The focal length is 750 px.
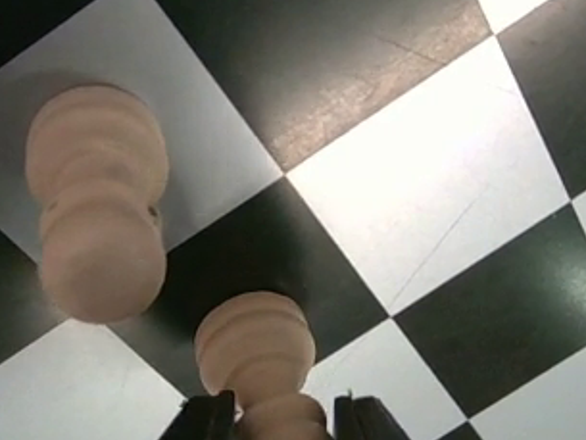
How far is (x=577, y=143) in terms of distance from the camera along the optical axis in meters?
0.106

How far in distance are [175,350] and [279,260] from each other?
0.020 metres

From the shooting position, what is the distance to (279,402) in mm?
91

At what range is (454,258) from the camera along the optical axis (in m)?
0.111

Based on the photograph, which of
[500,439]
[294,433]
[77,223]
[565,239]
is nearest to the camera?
[77,223]

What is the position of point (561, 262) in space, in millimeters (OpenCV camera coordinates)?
(42, 6, 118)

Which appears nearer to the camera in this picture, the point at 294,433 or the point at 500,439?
the point at 294,433

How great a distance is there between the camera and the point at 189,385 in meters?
0.112

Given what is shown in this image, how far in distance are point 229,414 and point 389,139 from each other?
0.129 ft

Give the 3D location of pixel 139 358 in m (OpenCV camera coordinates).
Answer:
(-0.022, 0.019, 0.107)

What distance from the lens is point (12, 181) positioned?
87mm

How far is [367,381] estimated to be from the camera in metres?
0.121

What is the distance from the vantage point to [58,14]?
0.078 metres

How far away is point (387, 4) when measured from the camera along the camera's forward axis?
87 mm

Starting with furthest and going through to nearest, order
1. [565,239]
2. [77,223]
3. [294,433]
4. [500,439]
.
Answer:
[500,439], [565,239], [294,433], [77,223]

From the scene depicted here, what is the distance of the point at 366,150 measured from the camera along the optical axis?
9.7cm

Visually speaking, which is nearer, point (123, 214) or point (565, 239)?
point (123, 214)

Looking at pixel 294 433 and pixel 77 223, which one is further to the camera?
pixel 294 433

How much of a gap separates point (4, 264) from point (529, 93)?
0.232 feet

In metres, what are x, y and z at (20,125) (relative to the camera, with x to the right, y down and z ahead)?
(-0.031, -0.011, 0.084)

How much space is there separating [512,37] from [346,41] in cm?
2.2

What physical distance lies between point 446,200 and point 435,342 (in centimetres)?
2.7

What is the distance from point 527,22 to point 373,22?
21 mm
